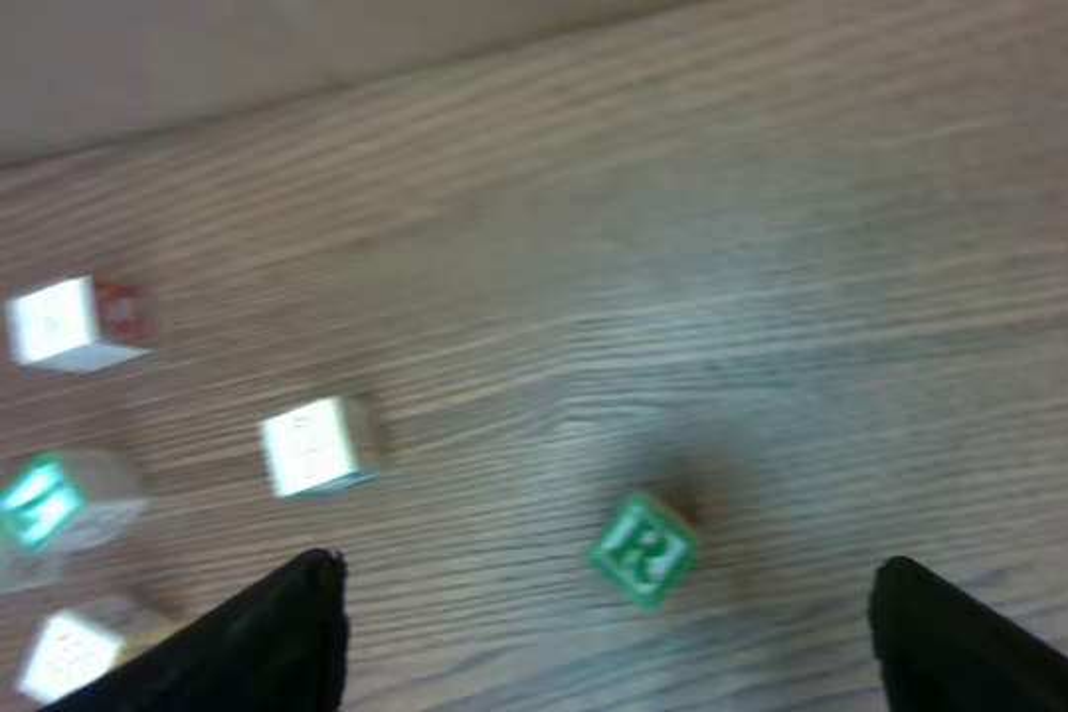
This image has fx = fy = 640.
**Guess how far the white pineapple-picture cube @ x=76, y=323 is from the lens. Report lengths in centimeters. A rough figure will do.**
~26 cm

**Width of the green-faced cube @ x=643, y=552 please. Report lengths in centimeters. A rough figure will do.**
~3 cm

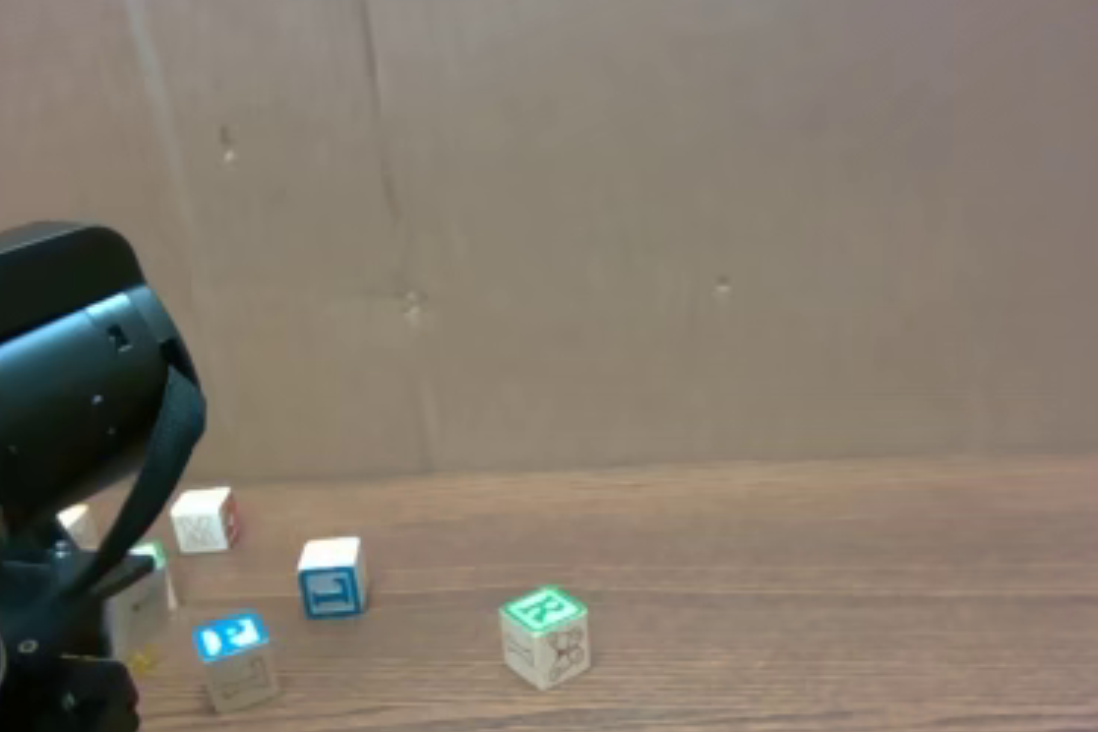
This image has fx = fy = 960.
**Guess how far the blue-faced cube @ x=335, y=588 is from the lens. Report lengths in centimeters. A rough figure will do.**
~49 cm

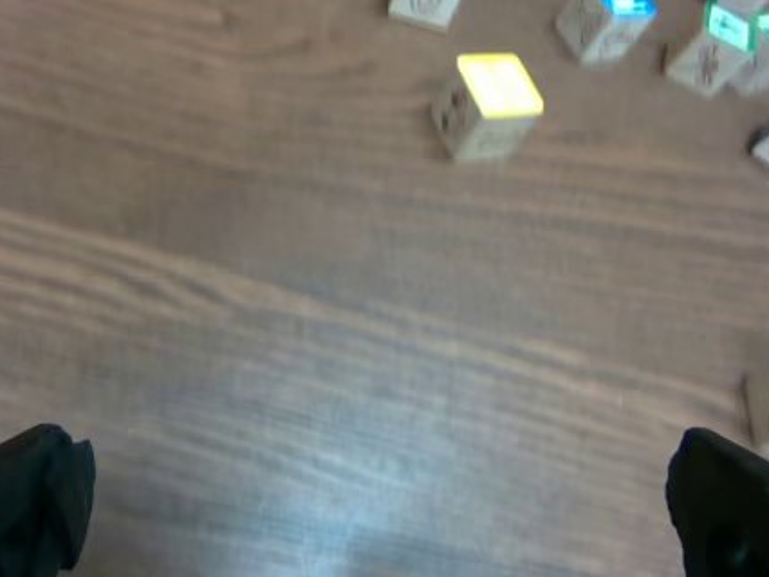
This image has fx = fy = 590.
**Guess how far the wooden cube @ x=490, y=101 is from the lens. Report lengths in centimeters. A rough figure will do.**
~23 cm

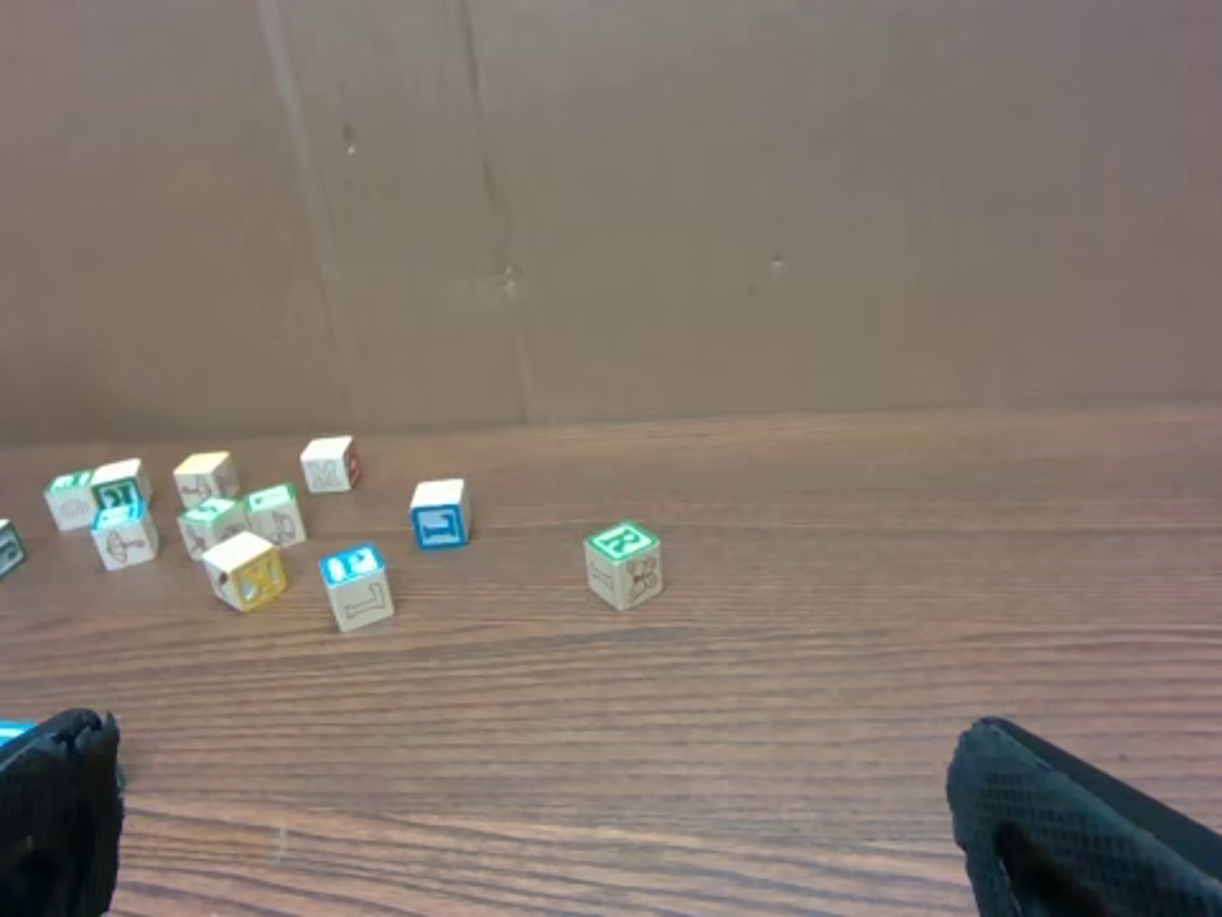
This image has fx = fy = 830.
**Guess how far the blue-faced cube @ x=352, y=569 is from the lens. Report lengths in centimeters. A rough figure will do.**
~43 cm

